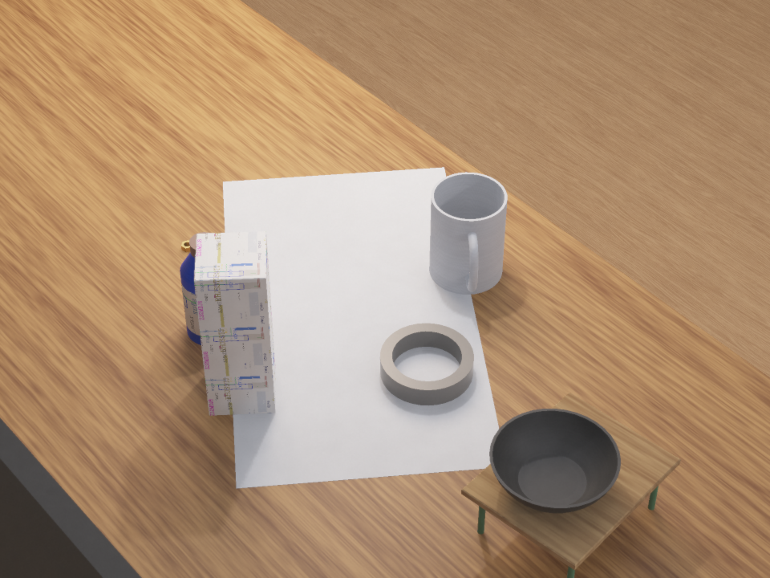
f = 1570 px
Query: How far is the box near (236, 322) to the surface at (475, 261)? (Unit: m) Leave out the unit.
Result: 0.3
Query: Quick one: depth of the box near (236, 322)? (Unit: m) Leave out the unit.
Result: 1.6
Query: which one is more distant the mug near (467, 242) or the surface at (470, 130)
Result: surface at (470, 130)
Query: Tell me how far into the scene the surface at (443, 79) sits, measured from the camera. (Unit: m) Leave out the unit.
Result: 3.2
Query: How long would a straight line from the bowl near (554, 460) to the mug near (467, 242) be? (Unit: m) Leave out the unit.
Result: 0.3
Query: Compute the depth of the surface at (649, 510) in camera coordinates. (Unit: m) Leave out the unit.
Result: 1.6
